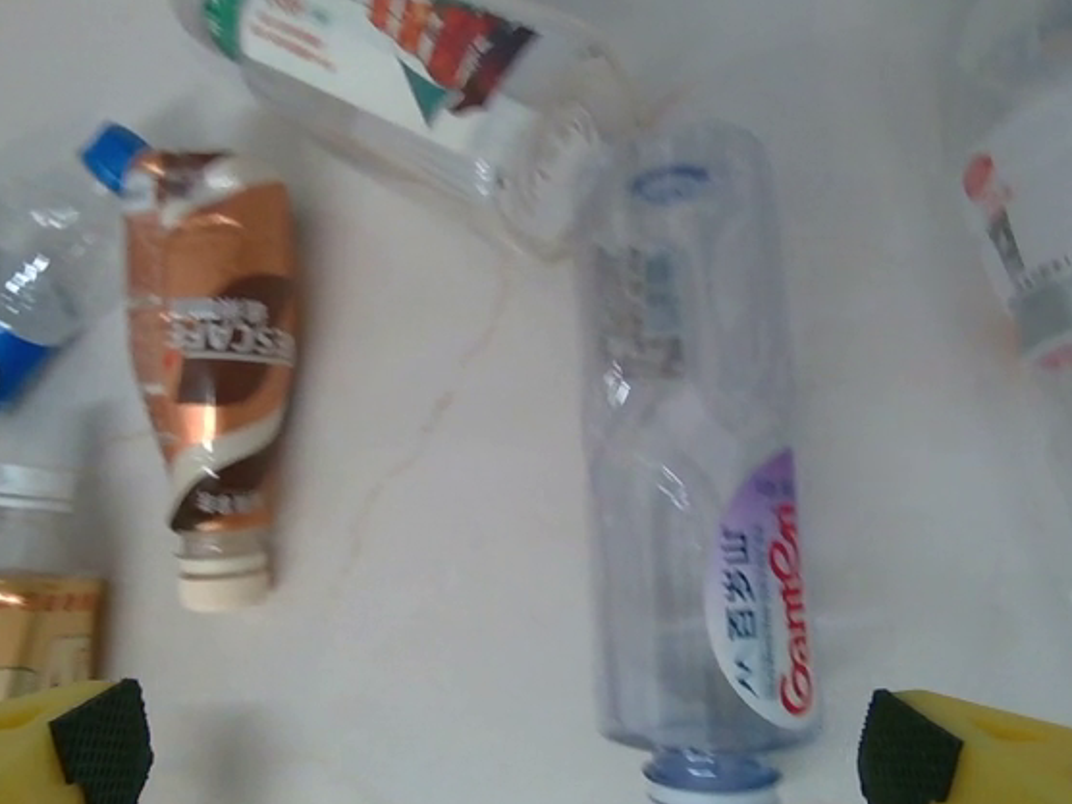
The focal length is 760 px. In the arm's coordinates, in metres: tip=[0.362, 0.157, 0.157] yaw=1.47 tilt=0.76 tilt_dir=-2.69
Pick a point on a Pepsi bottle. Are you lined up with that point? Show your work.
Pepsi bottle: pixel (20, 295)
Going straight down, the gripper lands at: (683, 653)
Error right in the image ≈ -0.283 m
Error up in the image ≈ 0.137 m
Image right, in the arm's axes = (cos(yaw), sin(yaw)) = (cos(1.47), sin(1.47)) = (0.101, 0.995)
Image up, in the arm's axes = (-sin(yaw), cos(yaw)) = (-0.995, 0.101)
Move = error right × image right + error up × image up = -0.283 × (0.101, 0.995) + 0.137 × (-0.995, 0.101) = (-0.165, -0.268) m
Goal = tip + move = (0.362, 0.157) + (-0.165, -0.268) = (0.197, -0.111) m
Length of the move = √((-0.165)² + (-0.268)²) = 0.315 m
Lined up (within 0.02 m)? 0.315 ≥ 0.02, so no
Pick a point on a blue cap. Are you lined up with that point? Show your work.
Blue cap: pixel (114, 151)
Going straight down, the gripper lands at: (683, 653)
Error right in the image ≈ -0.229 m
Error up in the image ≈ 0.192 m
Image right, in the arm's axes = (cos(yaw), sin(yaw)) = (cos(1.47), sin(1.47)) = (0.101, 0.995)
Image up, in the arm's axes = (-sin(yaw), cos(yaw)) = (-0.995, 0.101)
Move = error right × image right + error up × image up = -0.229 × (0.101, 0.995) + 0.192 × (-0.995, 0.101) = (-0.214, -0.208) m
Goal = tip + move = (0.362, 0.157) + (-0.214, -0.208) = (0.148, -0.051) m
Length of the move = √((-0.214)² + (-0.208)²) = 0.298 m
Lined up (within 0.02 m)? 0.298 ≥ 0.02, so no
